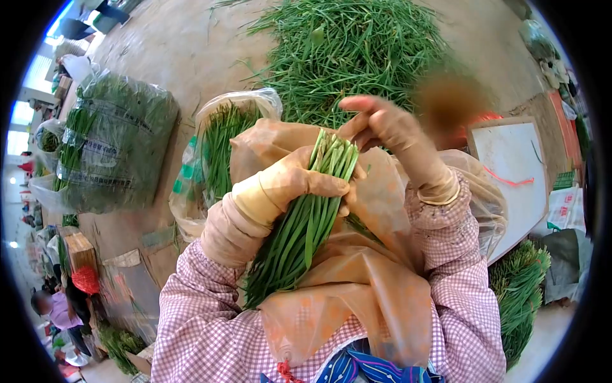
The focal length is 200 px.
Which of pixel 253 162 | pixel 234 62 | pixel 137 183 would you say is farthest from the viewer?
pixel 234 62

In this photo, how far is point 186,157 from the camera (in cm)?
69.1

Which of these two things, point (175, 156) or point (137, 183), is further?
point (175, 156)

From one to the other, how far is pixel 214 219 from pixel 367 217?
238mm

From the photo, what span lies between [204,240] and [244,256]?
60mm

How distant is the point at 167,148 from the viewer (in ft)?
2.529

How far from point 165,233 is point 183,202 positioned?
260 mm

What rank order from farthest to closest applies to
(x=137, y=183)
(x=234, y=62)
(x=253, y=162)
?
(x=234, y=62)
(x=137, y=183)
(x=253, y=162)

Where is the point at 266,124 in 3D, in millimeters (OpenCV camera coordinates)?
(-56, -113, 302)

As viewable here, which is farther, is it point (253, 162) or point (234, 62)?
point (234, 62)

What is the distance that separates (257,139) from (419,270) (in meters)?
0.369

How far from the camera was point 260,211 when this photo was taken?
0.225 m

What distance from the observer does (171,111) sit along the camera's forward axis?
2.231 ft

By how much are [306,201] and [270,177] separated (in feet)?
0.166

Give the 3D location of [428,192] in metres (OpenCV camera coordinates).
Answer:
(0.163, -0.002, 0.212)

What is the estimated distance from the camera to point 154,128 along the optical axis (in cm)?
60.7

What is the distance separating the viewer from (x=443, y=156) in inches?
12.33

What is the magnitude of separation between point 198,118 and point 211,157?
6.85 inches

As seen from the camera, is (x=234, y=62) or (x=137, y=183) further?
(x=234, y=62)

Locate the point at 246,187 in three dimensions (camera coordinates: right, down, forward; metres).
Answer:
(-0.062, -0.007, 0.219)

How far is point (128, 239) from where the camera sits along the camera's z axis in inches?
32.63

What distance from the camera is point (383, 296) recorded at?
0.181 m

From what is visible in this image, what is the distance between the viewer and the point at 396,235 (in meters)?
0.343
